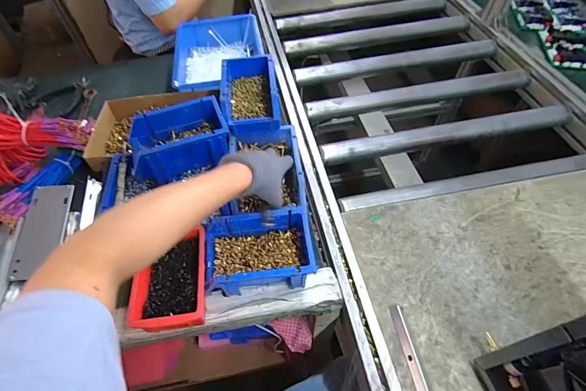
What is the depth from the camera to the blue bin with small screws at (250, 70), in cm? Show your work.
Edges: (249, 57), (249, 133)
Real span parallel to the image plane ≈ 14.4 cm
Apparent span = 133 - 57 = 76 px
Focal length ≈ 320 px
Distance = focal length × real span / apparent span = 320 × 14.4 / 76 = 60.6 cm
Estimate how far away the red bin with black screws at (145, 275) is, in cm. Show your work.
Edges: (197, 226), (197, 326)
Real span parallel to the image plane ≈ 14.8 cm
Apparent span = 326 - 226 = 100 px
Distance = focal length × real span / apparent span = 320 × 14.8 / 100 = 47.4 cm
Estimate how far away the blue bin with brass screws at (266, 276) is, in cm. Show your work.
Edges: (205, 251), (315, 251)
Real span parallel to the image plane ≈ 16.4 cm
Apparent span = 315 - 205 = 110 px
Distance = focal length × real span / apparent span = 320 × 16.4 / 110 = 47.7 cm
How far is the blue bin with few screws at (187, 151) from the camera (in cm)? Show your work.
Edges: (131, 157), (229, 130)
Real span parallel to the image plane ≈ 16.7 cm
Apparent span = √((229 - 131)² + (157 - 130)²) = 102 px
Distance = focal length × real span / apparent span = 320 × 16.7 / 102 = 52.4 cm
